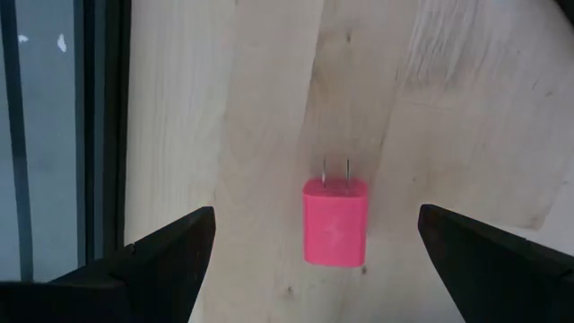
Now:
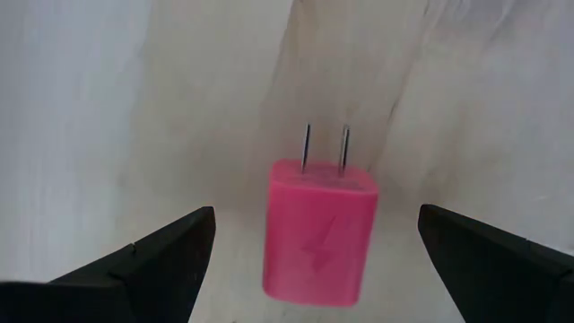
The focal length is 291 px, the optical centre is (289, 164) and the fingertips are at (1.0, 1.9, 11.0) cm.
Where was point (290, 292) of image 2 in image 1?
[319, 259]
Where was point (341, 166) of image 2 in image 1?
[347, 182]
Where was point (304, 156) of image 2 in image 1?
[323, 177]
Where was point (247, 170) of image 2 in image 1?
[290, 187]
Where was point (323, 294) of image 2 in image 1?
[339, 260]
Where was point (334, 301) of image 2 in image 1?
[348, 263]
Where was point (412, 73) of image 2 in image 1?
[391, 117]
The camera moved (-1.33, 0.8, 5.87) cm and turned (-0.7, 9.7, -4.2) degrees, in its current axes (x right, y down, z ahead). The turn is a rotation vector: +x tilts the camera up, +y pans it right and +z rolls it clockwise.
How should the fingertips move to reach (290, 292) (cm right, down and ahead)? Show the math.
Same point in image 1: (319, 259)
Lens distortion: small
Without the rotation = (319, 259) rotated by (0.7, -9.7, 4.2) degrees = (263, 255)
Parallax in y = 255 - 292 = -37 px
Pixels from centre = 255 - 164 = 91 px
Depth = (focal length * move down - pixels from centre * move ahead) / parallax = (291 * 0.8 - 91 * 5.87) / (-37) = (232.8 - 534.17) / (-37) = -301.37 / (-37) = 8.1 cm
Right of the camera = (x - centre x) * depth / focal length = (290 - 289) * 8.1 / 291 = 0.0 cm
Down from the camera = (y - centre y) * depth / focal length = (292 - 164) * 8.1 / 291 = 3.6 cm
From the fingertips = (right, down, depth) - fingertips = (0.0, 3.6, 8.1) - (1.0, 1.9, 11.0) = (-1.0, 1.7, -2.9) cm
Would the fingertips close on that exact spot? maybe
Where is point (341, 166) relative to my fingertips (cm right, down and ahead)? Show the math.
Same point in image 1: (347, 182)
Lens distortion: small
Without the rotation = (347, 182) rotated by (0.7, -9.7, 4.2) degrees = (296, 180)
Parallax in x = 296 - 341 = -45 px
Pixels from centre = 296 - 289 = 7 px
Depth = (focal length * move right - pixels from centre * move ahead) / parallax = (291 * (-1.33) - 7 * 5.87) / (-45) = (-387.03 - 41.09) / (-45) = -428.12 / (-45) = 9.5 cm
Right of the camera = (x - centre x) * depth / focal length = (341 - 289) * 9.5 / 291 = 1.7 cm
Down from the camera = (y - centre y) * depth / focal length = (166 - 164) * 9.5 / 291 = 0.1 cm
From the fingertips = (right, down, depth) - fingertips = (1.7, 0.1, 9.5) - (1.0, 1.9, 11.0) = (0.7, -1.8, -1.5) cm
Would the fingertips close on that exact spot? no
